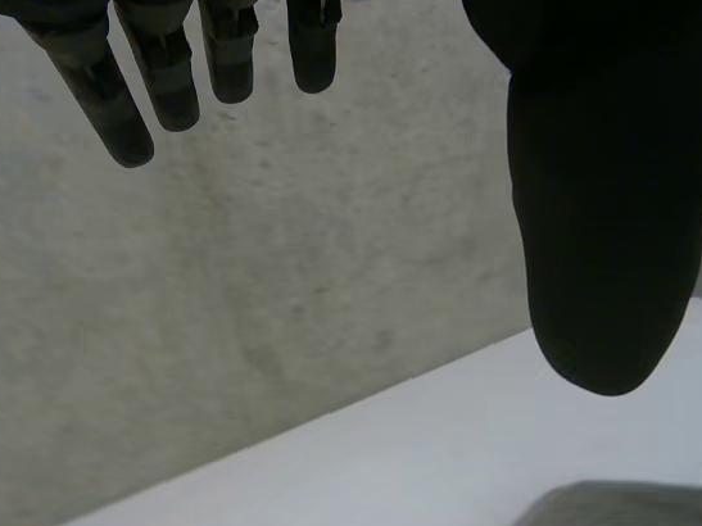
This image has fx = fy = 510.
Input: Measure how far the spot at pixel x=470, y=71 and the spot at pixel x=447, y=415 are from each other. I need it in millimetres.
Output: Approximately 555 mm.
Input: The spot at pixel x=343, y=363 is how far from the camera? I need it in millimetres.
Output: Close to 712 mm.
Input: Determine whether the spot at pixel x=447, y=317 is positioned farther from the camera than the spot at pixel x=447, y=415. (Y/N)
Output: Y
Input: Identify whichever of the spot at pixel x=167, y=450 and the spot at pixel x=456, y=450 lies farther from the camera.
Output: The spot at pixel x=167, y=450.
